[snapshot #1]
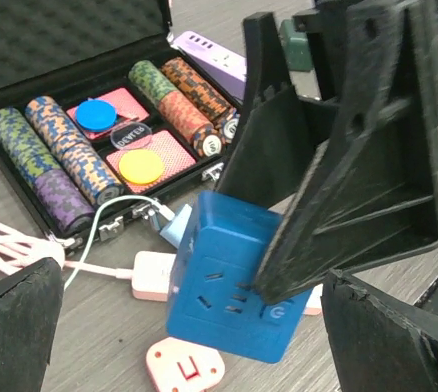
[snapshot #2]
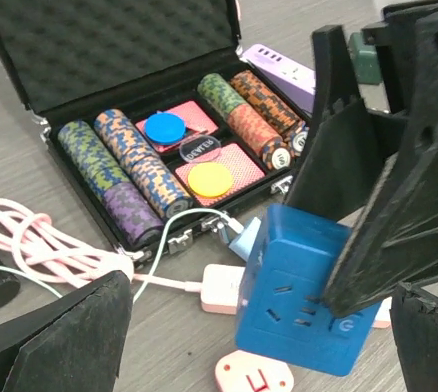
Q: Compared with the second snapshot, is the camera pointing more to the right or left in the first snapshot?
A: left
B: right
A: B
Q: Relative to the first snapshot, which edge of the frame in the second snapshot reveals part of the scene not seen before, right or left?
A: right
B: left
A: B
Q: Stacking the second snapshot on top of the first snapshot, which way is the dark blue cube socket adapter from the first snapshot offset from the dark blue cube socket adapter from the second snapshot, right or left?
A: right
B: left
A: B
